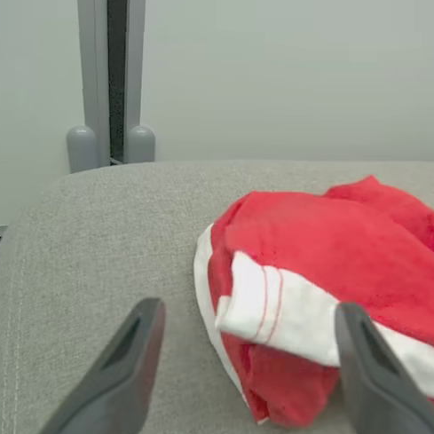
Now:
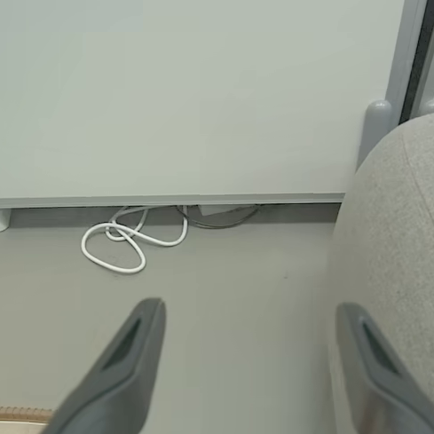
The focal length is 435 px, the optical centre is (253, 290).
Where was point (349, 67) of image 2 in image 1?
[31, 91]
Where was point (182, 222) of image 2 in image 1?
out of view
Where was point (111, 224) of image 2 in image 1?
out of view
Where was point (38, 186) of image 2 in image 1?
out of view
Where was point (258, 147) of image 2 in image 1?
out of view
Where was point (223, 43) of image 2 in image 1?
out of view
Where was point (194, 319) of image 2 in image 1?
out of view
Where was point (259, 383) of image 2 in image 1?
out of view
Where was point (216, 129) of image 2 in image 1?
out of view
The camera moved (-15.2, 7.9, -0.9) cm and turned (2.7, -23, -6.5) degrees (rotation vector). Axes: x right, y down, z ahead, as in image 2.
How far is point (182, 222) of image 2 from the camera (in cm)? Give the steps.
Same point in image 1: out of view, so can't triangulate
Estimated depth ≈ 82.8 cm
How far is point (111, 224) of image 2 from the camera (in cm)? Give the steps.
Same point in image 1: out of view, so can't triangulate
Estimated depth ≈ 80.8 cm
